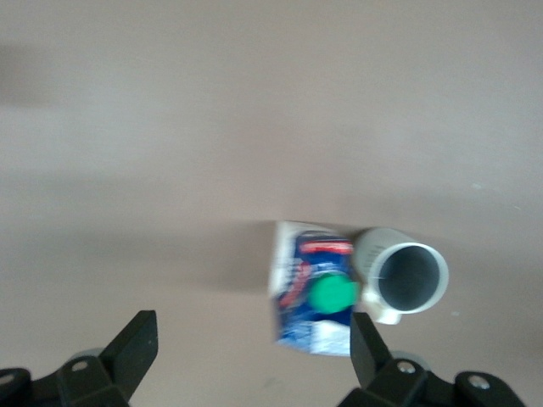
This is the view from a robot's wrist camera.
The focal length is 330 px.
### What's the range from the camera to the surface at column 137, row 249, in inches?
17.9

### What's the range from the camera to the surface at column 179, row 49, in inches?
16.4

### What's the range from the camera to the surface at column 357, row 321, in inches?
5.5

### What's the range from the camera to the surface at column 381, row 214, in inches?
17.7

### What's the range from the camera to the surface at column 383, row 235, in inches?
16.2

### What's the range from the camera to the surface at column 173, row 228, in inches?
17.7

